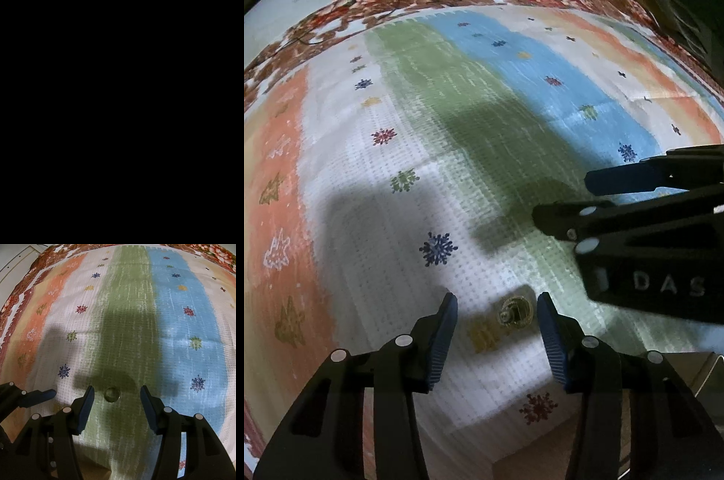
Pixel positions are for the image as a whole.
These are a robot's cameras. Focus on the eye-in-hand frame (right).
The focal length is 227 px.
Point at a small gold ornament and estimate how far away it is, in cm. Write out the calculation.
Pixel: (514, 313)
Opposite edges: (516, 295), (516, 327)
Apparent size = 327 − 295 = 32 px
Actual size ≈ 1.9 cm
Depth = focal length × actual size ÷ apparent size = 227 × 1.9 ÷ 32 = 13.5 cm
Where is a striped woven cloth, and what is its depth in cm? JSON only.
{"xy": [404, 229], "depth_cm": 13.9}
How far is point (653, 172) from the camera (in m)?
0.107
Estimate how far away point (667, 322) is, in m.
0.133
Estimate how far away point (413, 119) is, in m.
0.169
